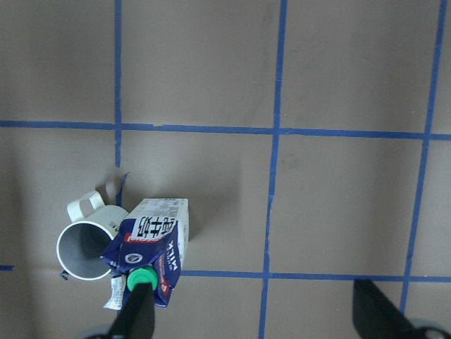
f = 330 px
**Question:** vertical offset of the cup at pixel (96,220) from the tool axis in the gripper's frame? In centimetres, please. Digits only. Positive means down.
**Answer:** 4.2

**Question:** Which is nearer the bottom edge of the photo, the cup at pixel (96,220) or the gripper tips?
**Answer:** the gripper tips

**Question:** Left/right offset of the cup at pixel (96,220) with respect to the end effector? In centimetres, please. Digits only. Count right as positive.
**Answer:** -18.9

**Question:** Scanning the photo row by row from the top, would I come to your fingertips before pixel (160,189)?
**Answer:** no

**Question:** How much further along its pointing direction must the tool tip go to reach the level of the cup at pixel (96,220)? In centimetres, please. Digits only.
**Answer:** 27.9

